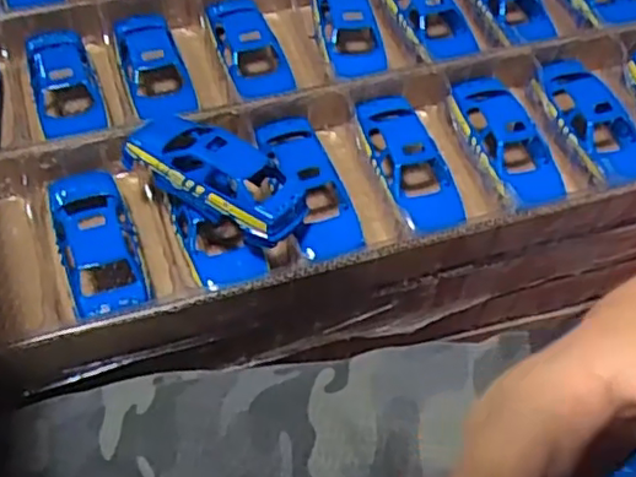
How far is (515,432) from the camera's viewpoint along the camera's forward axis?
0.168m

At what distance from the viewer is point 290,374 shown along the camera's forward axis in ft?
1.475

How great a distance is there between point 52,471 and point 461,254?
0.300 m

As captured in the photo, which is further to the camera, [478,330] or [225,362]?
[478,330]

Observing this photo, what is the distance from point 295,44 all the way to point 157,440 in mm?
370

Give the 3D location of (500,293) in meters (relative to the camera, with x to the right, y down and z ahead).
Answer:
(0.145, 0.044, 0.589)

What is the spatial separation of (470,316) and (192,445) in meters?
0.277

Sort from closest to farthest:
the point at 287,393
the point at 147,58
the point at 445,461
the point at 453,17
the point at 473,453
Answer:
the point at 473,453 < the point at 445,461 < the point at 287,393 < the point at 147,58 < the point at 453,17

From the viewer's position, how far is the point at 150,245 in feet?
1.728

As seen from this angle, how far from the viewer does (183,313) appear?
1.531 feet

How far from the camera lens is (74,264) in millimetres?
478

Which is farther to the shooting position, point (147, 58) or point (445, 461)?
point (147, 58)

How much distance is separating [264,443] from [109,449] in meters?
0.087

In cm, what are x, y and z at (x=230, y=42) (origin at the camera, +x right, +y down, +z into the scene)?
(-7.3, -16.4, 61.9)

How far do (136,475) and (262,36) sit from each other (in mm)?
363

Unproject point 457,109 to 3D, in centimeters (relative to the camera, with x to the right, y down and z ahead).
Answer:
(11.1, -10.3, 59.2)

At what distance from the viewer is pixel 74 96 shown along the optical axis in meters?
0.591

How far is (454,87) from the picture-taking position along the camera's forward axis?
1.964 ft

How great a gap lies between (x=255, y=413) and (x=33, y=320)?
0.164 m

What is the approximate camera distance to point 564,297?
0.631 meters

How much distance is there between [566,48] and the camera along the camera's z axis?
61.3 centimetres

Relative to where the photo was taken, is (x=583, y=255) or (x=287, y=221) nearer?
(x=287, y=221)

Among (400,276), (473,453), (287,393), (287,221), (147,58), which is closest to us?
(473,453)
